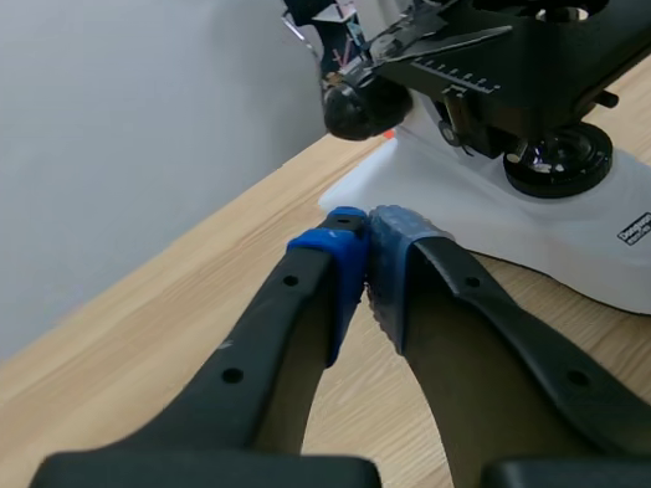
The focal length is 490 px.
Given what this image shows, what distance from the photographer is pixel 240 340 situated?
77mm

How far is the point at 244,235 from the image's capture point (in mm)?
535

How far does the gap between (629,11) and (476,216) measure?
0.529 feet

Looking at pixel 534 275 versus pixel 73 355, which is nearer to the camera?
pixel 534 275

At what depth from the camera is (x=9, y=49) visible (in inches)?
39.88

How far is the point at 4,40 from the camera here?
39.53 inches

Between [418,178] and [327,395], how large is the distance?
0.18 meters

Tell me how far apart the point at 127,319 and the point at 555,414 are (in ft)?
1.71

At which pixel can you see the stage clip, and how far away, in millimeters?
(462, 41), 245 millimeters

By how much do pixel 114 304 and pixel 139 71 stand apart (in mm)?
848

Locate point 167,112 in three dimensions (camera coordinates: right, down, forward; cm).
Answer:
(-41.5, -34.5, 126.9)

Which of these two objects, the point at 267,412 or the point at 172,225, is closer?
the point at 267,412

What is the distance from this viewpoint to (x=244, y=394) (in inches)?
2.63

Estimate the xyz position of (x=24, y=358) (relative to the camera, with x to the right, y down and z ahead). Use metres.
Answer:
(-0.344, 0.131, 0.556)

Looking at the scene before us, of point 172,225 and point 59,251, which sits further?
point 172,225

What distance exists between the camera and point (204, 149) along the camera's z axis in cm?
136.7

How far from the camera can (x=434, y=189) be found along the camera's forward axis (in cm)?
37.7

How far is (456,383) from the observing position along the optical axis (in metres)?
0.09
